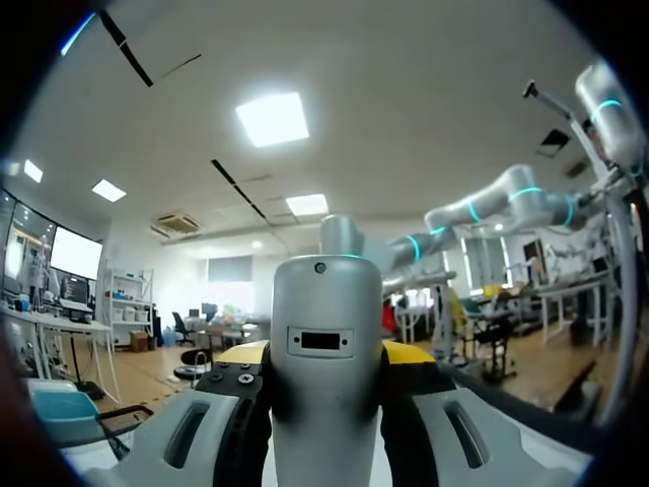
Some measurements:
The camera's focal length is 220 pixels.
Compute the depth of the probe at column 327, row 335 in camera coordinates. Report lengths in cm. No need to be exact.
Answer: Looks like 7 centimetres.
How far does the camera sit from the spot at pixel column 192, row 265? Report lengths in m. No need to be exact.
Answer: 5.03 metres from the camera.
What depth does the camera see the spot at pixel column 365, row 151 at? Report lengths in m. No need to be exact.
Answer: Depth: 2.30 metres.
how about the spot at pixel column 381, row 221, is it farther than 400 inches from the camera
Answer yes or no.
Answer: no
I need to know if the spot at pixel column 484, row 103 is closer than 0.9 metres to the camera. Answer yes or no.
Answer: no
